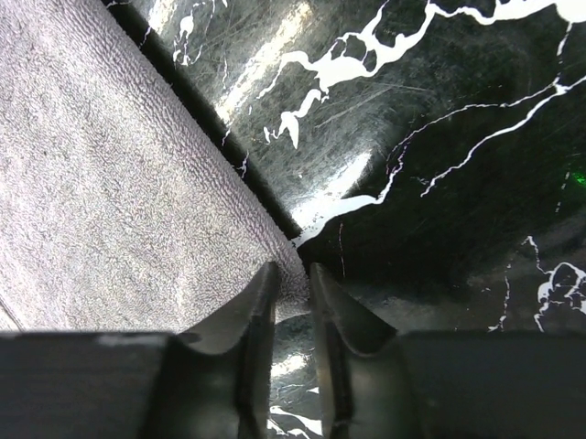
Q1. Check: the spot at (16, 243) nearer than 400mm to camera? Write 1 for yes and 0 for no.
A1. 1

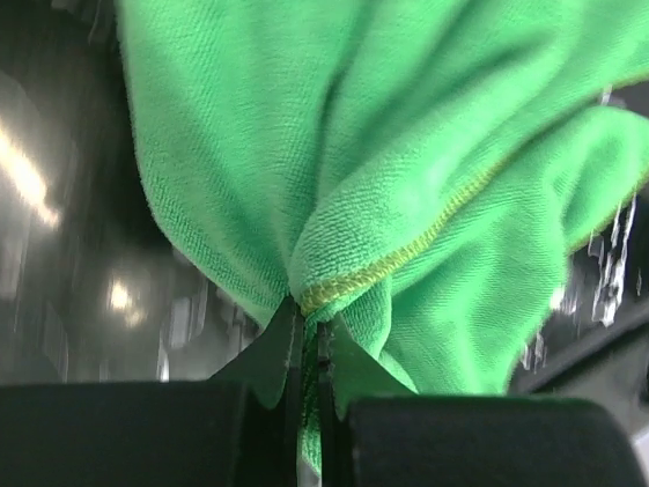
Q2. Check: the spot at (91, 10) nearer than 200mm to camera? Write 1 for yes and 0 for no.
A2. 1

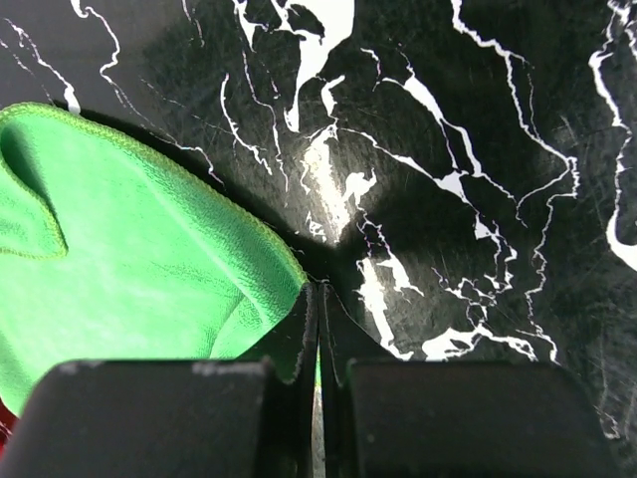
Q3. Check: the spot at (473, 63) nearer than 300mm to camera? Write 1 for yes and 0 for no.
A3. 1

